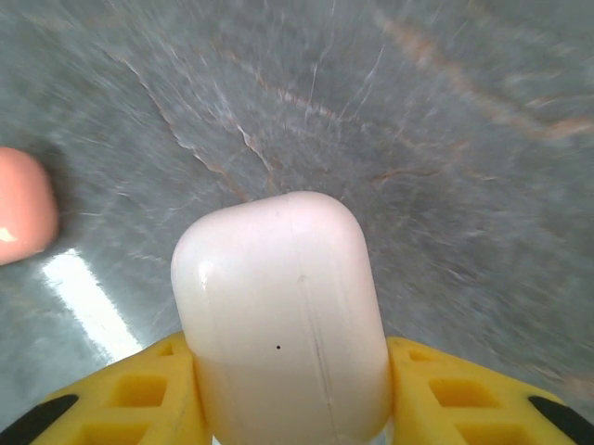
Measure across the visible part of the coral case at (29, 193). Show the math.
Physical size ≈ 4.0 cm
Opposite edges: (29, 155), (29, 256)
Size in pixels = 256 − 155 = 101 px
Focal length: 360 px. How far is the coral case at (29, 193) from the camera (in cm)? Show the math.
Depth = focal length × physical size / size in pixels = 360 × 4.0 / 101 = 14.3 cm
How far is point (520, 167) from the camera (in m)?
0.158
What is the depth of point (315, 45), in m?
0.158
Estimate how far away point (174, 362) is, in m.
0.075
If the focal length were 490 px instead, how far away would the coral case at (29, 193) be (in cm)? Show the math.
Depth = focal length × physical size / size in pixels = 490 × 4.0 / 101 = 19.4 cm
